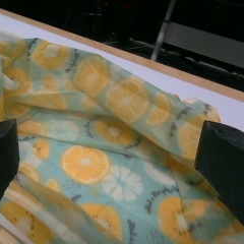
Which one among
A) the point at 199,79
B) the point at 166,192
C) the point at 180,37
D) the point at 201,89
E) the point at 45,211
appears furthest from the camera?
the point at 180,37

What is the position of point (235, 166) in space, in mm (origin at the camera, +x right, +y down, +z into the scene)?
(37, 15, 80)

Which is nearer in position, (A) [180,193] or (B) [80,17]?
(A) [180,193]

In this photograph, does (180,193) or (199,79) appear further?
(199,79)

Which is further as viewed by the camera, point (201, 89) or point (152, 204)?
point (201, 89)

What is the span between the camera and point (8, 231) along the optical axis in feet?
0.497

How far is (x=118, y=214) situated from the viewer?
199mm

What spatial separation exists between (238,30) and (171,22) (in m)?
0.429

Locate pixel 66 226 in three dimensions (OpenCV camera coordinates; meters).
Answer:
(-0.039, 0.074, 0.152)

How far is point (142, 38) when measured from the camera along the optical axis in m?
2.096

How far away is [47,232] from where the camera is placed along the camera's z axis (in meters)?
0.154

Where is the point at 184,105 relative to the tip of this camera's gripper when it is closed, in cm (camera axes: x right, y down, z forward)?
(6.4, -2.1, 9.6)

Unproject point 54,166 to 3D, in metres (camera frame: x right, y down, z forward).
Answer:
(-0.069, 0.045, 0.218)

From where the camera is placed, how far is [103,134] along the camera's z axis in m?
0.259

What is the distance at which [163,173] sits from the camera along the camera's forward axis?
9.75 inches

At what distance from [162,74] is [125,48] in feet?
5.781

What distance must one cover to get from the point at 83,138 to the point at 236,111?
0.263 metres

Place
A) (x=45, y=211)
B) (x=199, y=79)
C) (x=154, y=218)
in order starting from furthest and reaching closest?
(x=199, y=79)
(x=154, y=218)
(x=45, y=211)

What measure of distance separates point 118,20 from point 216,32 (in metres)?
0.804

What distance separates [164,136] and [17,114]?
167mm

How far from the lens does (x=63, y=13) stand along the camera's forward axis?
5.191ft

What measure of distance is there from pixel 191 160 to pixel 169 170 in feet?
0.201

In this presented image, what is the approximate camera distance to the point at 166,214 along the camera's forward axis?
21.1 cm

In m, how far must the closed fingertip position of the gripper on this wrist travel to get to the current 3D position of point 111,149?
0.140

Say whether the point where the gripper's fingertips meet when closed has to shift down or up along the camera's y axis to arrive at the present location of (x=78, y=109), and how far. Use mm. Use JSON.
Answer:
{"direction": "up", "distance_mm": 22}

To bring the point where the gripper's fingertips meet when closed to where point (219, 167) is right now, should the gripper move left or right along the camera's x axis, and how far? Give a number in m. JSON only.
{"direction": "right", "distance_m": 0.045}

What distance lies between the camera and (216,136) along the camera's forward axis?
0.088m
